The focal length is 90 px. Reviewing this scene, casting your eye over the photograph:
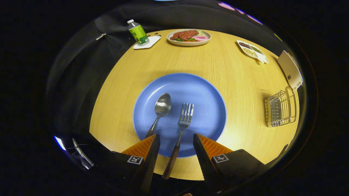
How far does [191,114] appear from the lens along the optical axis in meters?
0.192

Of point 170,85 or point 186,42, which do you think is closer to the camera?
point 170,85

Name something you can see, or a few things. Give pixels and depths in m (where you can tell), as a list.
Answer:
- fork (184, 124): 0.185 m
- holder (280, 108)
- plate (207, 94): 0.197 m

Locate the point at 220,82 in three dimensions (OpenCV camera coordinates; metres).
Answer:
(0.119, -0.059, 0.214)

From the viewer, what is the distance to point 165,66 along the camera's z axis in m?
0.271

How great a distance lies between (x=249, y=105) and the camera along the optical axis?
0.564 feet

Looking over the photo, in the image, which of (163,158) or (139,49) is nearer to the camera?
(163,158)

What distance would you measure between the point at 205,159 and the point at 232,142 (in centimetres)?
13.0

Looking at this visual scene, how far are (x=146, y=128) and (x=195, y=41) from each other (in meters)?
0.419

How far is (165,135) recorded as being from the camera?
0.183m

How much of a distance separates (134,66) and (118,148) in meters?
0.349

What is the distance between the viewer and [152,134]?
18.0 centimetres

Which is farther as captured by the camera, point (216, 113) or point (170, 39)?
point (170, 39)

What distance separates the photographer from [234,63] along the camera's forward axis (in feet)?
0.735

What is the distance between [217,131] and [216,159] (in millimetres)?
105

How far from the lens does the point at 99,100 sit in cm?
28.3

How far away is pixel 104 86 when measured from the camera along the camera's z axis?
308mm

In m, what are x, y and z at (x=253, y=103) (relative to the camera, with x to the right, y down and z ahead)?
(0.200, 0.006, 0.169)
